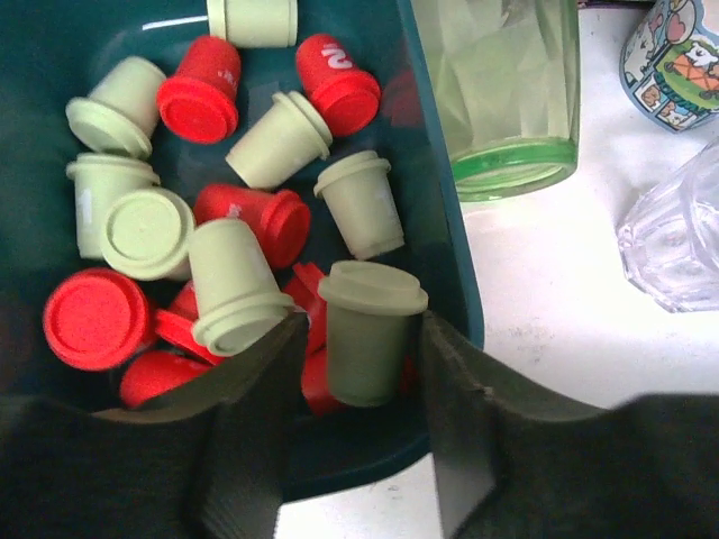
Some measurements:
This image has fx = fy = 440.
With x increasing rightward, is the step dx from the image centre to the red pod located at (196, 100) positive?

no

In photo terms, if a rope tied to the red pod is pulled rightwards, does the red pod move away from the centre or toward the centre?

toward the centre

